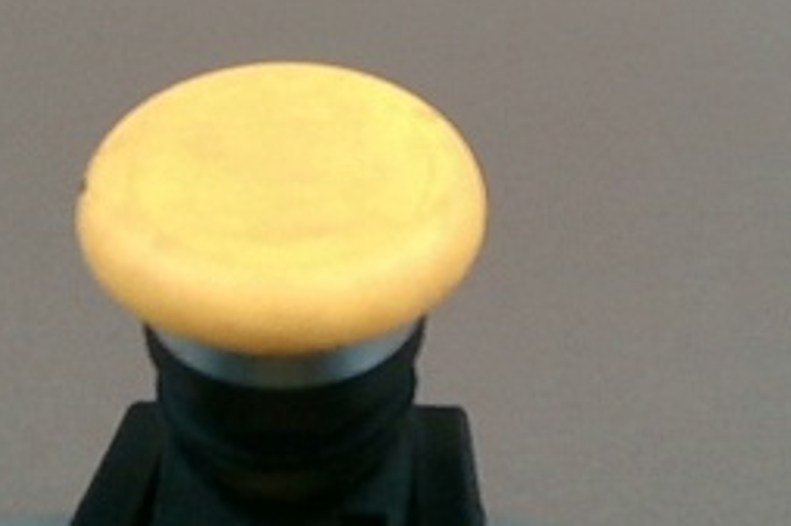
please estimate depth for the small orange-capped push-button
A: 166mm
B: 66mm
C: 104mm
C
60mm: is the small orange-capped push-button wider than that?
A: Yes
B: No
B
